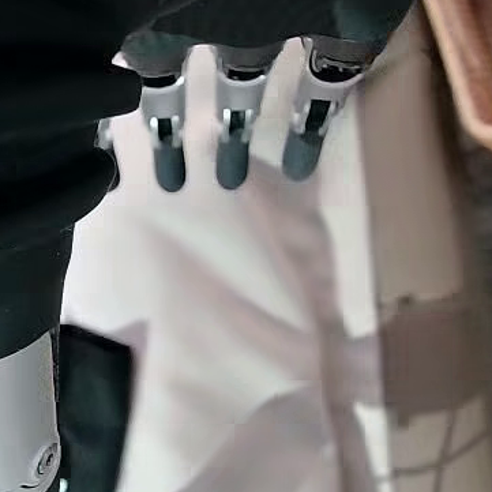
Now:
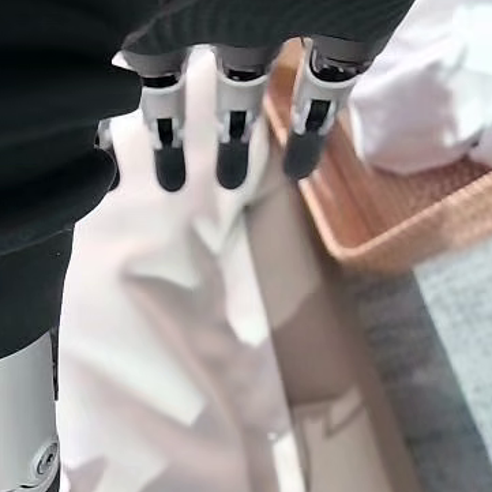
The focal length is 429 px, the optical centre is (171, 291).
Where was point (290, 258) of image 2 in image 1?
[408, 140]
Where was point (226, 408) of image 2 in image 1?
[309, 301]
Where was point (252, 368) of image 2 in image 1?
[342, 264]
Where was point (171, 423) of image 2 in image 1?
[250, 308]
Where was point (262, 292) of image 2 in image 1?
[366, 180]
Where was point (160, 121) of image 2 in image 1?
on the gripper
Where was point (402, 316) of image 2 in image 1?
out of view
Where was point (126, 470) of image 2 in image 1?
[201, 348]
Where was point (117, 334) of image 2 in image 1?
[202, 211]
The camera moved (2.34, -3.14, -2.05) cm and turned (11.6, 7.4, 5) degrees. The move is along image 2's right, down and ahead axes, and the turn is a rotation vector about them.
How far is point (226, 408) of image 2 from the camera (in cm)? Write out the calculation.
Same point in image 1: (309, 301)
Lens distortion: small
Corrected for the turn = (309, 301) rotated by (-11.6, -7.4, -5) degrees = (256, 378)
Disparity in x = 256 - 226 = 30 px
Pixels from centre = 256 - 171 = 85 px
Depth = (focal length * move right - pixels from centre * move ahead) / disparity = (429 * 2.34 - 85 * (-2.05)) / 30 = (1003.86 - (-174.25)) / 30 = 1178.11 / 30 = 39.3 cm
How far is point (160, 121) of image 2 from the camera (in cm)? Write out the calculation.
Same point in image 1: it moves with the camera, so can't triangulate
Depth by eye ~ 15.4 cm
